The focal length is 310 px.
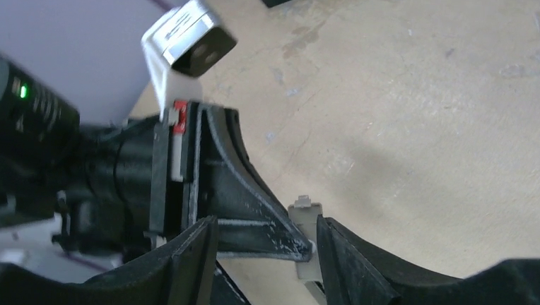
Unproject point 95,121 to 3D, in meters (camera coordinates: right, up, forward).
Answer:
(-0.356, 0.062, 0.626)

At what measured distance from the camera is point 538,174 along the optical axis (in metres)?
0.26

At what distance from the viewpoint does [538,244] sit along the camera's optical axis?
0.25 m

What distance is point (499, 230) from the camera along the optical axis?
26.5 cm

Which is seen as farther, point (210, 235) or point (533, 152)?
point (533, 152)

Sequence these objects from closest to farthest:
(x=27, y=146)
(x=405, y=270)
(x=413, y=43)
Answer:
(x=405, y=270)
(x=27, y=146)
(x=413, y=43)

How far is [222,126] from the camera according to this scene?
202 millimetres

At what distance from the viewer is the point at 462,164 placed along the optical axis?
0.29 m

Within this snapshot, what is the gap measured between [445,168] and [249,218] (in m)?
0.21

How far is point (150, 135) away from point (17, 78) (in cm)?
7.5

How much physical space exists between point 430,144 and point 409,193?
0.180 feet

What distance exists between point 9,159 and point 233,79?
35.7 cm

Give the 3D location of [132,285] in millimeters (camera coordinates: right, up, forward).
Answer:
(-27, -27, 60)

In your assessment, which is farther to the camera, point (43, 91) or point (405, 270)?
point (43, 91)

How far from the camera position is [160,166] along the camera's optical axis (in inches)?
7.40

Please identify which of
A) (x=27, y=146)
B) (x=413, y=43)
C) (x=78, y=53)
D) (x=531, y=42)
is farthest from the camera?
(x=78, y=53)

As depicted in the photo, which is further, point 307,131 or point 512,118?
point 307,131

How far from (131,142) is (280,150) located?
0.23 metres

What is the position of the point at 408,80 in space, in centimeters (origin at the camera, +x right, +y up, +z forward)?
(15.6, 8.1, 34.6)

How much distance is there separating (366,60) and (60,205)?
13.97 inches

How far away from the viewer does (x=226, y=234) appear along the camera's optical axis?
206 millimetres

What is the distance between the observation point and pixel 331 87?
39.6 centimetres

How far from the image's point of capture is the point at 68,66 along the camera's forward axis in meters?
0.55
